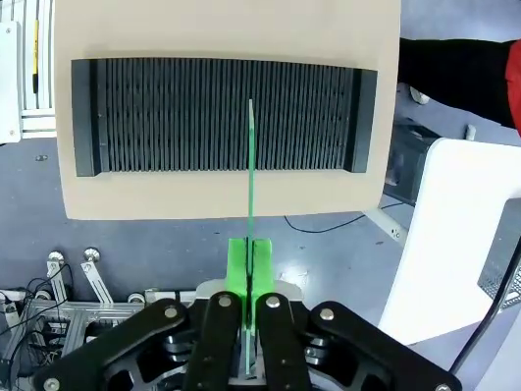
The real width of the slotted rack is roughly 0.178 meters.
